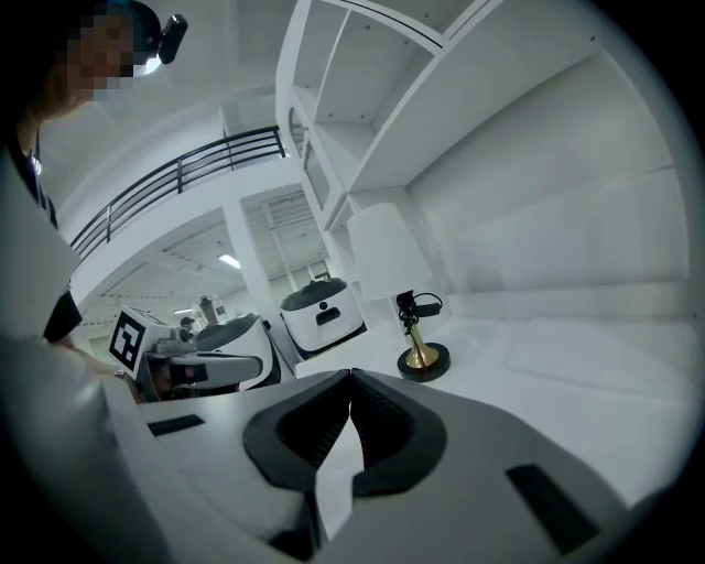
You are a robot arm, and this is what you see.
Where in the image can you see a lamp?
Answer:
(408, 304)
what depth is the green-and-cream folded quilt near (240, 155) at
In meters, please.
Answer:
Not in this picture.
